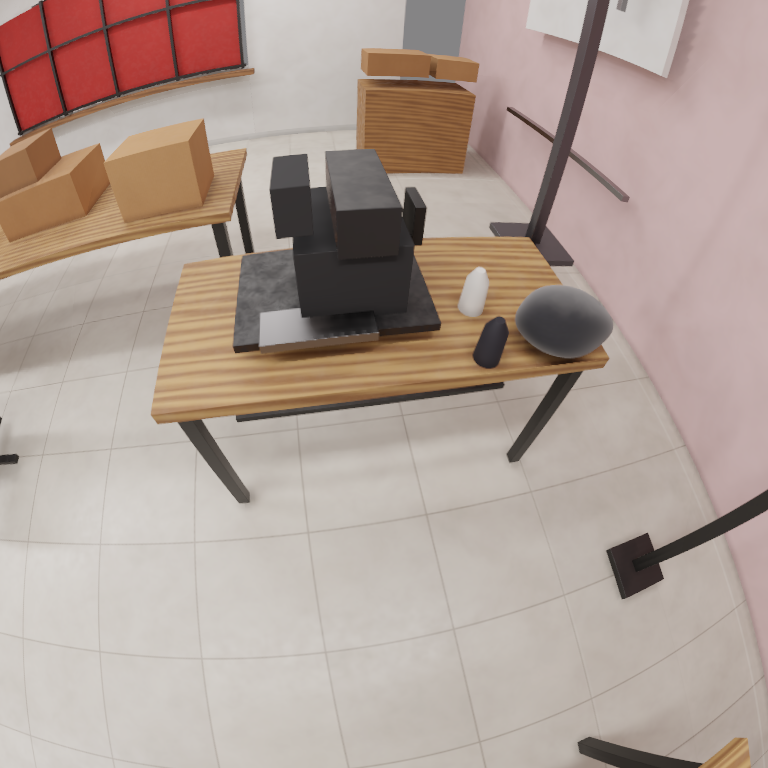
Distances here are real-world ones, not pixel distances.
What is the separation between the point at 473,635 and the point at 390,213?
1.48 m

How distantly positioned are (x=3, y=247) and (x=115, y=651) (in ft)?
7.44

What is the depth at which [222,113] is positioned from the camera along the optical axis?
145.54 inches

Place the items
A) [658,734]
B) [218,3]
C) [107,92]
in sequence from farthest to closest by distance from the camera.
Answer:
[107,92] > [218,3] > [658,734]

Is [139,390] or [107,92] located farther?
[107,92]

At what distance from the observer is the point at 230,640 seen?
4.109 feet

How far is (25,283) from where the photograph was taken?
2.46 metres

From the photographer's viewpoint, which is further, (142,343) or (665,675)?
(142,343)

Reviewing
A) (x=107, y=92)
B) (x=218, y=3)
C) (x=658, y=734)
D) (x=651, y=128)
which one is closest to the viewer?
(x=658, y=734)

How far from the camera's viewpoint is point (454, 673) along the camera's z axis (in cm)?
122.9

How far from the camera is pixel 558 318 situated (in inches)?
38.53

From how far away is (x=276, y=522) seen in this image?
61.52 inches

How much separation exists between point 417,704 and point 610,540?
1109 millimetres

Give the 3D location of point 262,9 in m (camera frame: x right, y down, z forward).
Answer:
(-1.291, -3.978, 2.779)

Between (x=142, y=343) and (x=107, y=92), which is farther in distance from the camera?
(x=107, y=92)

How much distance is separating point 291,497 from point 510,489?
0.97 m

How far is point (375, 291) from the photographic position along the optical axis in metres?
0.98

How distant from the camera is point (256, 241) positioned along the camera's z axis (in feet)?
8.88

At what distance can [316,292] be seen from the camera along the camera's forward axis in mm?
947

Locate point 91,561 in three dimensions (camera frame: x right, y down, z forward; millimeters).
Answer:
(-1325, 804, 1347)

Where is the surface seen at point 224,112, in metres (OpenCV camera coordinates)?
(-1.878, -3.196, 3.694)

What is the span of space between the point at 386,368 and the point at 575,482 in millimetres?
1242

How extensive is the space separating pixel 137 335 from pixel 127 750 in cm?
222.8
